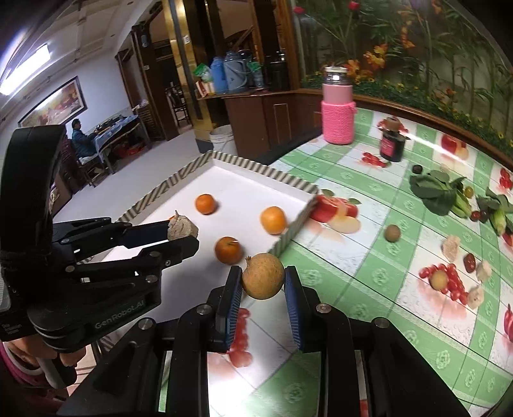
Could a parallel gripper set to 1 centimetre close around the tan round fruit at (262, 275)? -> no
